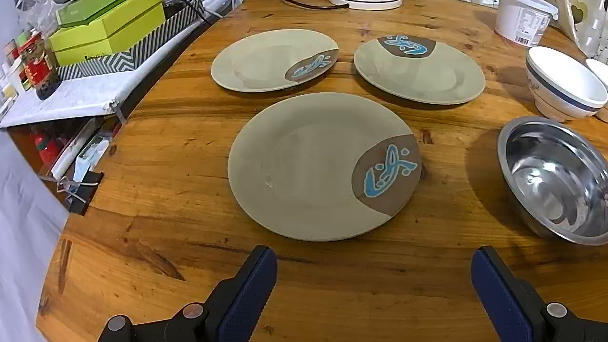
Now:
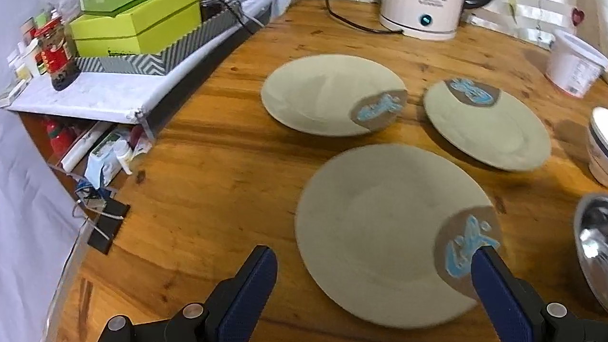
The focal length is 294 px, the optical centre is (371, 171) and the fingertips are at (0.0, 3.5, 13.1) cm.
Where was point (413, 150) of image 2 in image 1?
[339, 95]
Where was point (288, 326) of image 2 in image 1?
[219, 249]
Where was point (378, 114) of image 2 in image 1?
[309, 71]
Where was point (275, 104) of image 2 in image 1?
[222, 75]
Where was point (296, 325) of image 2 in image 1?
[227, 247]
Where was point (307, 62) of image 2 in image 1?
[252, 38]
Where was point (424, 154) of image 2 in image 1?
[349, 97]
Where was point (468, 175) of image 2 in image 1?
[392, 112]
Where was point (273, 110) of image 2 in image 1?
[220, 80]
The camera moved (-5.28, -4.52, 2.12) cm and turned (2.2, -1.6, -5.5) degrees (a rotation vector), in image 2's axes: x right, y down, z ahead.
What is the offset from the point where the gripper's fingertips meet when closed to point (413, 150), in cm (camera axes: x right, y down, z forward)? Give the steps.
Match in image 1: (339, 95)
Lens distortion: small
Corrected for the turn = (339, 95) rotated by (-2.2, 1.6, 5.5) degrees = (354, 105)
Parallax in x = 354 - 413 = -59 px
Pixels from centre = 354 - 371 = -17 px
Depth = (focal length * move right - pixels from centre * move ahead) / parallax = (294 * (-5.28) - (-17) * 2.12) / (-59) = (-1552.32 - (-36.04)) / (-59) = -1516.28 / (-59) = 25.7 cm
Right of the camera = (x - centre x) * depth / focal length = (413 - 371) * 25.7 / 294 = 3.7 cm
Down from the camera = (y - centre y) * depth / focal length = (150 - 171) * 25.7 / 294 = -1.8 cm
From the fingertips = (right, down, depth) - fingertips = (3.7, -1.8, 25.7) - (0.0, 3.5, 13.1) = (3.7, -5.3, 12.6) cm
Between the fingers? no
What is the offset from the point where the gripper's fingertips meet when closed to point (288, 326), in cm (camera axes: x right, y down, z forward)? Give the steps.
Match in image 1: (219, 249)
Lens distortion: too large to triangulate
Depth: about 15.7 cm
Right of the camera: about -5.1 cm
Down from the camera: about 9.5 cm
From the fingertips = (right, down, depth) - fingertips = (-5.1, 9.5, 15.7) - (0.0, 3.5, 13.1) = (-5.1, 6.0, 2.6) cm
Between the fingers? no
